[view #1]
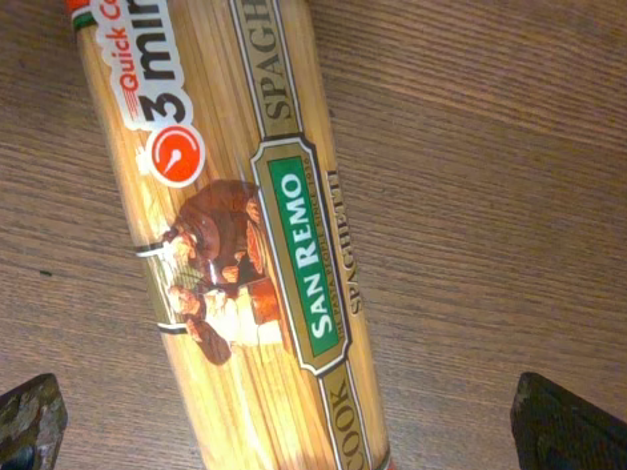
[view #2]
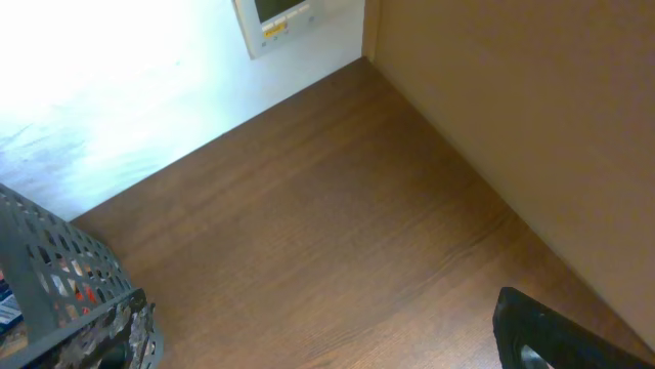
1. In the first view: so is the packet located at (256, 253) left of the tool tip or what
Yes
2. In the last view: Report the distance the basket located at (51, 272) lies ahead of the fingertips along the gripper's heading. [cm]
17.6cm.
